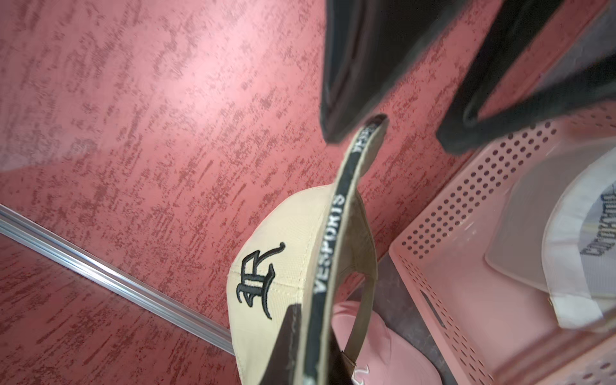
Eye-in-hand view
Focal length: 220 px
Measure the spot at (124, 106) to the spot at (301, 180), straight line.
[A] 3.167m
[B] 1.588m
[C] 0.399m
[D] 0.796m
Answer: C
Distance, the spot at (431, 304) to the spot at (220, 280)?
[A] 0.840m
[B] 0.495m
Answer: B
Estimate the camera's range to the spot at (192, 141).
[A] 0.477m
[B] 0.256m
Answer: A
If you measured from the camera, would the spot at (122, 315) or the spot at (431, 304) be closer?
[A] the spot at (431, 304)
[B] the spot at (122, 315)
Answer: A
